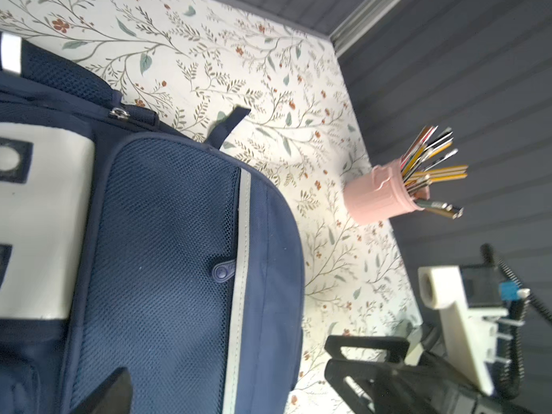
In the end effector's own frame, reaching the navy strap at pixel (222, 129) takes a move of 4 cm to the left, 3 cm up and 35 cm forward.
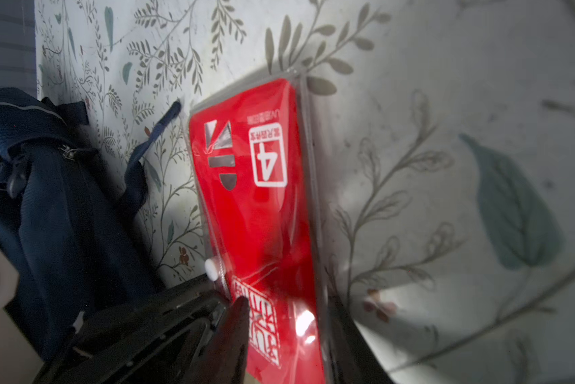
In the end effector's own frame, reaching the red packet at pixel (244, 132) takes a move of 2 cm to the left, 6 cm up and 3 cm forward.
